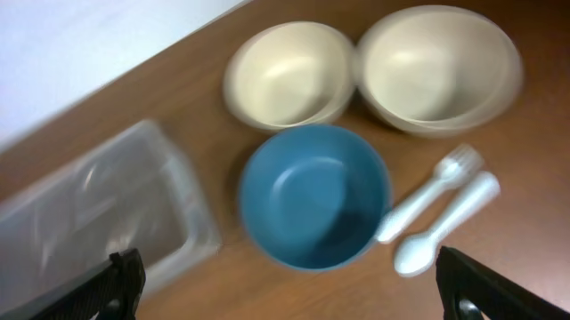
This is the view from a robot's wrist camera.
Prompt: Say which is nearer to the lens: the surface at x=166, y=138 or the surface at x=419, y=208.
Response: the surface at x=419, y=208

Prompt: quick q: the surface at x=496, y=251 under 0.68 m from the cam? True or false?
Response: true

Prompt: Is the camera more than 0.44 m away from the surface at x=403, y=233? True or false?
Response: false

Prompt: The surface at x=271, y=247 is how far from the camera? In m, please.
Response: about 0.336 m

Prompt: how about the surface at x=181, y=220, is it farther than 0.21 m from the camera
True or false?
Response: true

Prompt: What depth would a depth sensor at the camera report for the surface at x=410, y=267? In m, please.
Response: about 0.324 m

